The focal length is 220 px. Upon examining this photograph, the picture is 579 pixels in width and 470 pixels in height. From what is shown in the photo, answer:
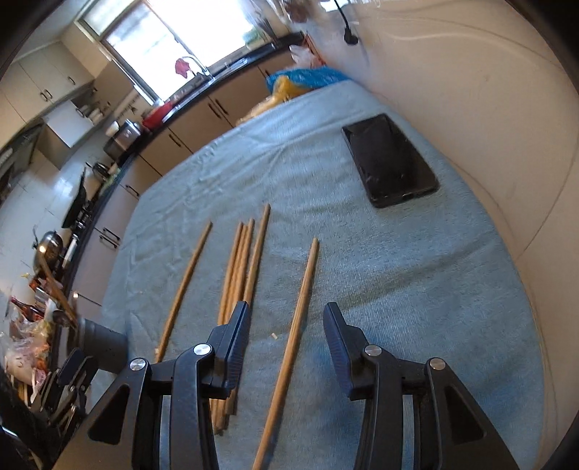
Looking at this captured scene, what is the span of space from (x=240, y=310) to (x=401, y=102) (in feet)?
1.872

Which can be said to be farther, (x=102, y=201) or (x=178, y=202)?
(x=102, y=201)

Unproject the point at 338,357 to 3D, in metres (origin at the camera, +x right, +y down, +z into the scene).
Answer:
(0.023, 0.046, 0.085)

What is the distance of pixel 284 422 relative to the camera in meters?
0.140

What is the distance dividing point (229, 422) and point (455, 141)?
0.505m

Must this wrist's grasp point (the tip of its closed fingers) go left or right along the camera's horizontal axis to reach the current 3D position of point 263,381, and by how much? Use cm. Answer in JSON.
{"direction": "left", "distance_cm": 2.0}

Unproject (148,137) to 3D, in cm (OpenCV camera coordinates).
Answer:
(-104.6, -86.0, 129.6)

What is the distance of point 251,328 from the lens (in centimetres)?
20.0

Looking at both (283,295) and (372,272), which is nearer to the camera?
(372,272)

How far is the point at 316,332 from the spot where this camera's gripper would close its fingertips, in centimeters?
5.8

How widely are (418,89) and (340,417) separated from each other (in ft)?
1.676

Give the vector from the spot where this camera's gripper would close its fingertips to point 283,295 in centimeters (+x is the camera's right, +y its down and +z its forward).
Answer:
(-0.2, 0.6, 7.5)

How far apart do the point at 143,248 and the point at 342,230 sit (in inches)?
15.88

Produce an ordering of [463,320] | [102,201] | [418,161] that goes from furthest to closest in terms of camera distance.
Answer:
[102,201], [418,161], [463,320]

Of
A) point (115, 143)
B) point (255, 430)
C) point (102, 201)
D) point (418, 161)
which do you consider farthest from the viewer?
point (115, 143)

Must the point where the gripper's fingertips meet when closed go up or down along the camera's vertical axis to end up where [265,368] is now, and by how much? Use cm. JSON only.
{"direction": "down", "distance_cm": 6.6}

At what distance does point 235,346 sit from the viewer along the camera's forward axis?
80 mm

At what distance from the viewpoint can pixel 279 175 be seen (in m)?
0.300

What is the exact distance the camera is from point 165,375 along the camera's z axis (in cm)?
6.2

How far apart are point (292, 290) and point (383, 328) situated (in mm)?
89

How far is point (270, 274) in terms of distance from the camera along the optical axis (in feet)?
0.730

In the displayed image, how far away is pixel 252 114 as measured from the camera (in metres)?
0.741

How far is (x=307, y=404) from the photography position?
0.464 ft

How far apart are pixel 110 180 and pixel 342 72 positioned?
1583mm

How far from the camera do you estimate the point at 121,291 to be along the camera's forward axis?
0.369 meters

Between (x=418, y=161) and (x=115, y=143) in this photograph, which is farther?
(x=115, y=143)

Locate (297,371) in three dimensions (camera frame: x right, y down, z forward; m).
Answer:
(0.010, 0.098, 0.160)
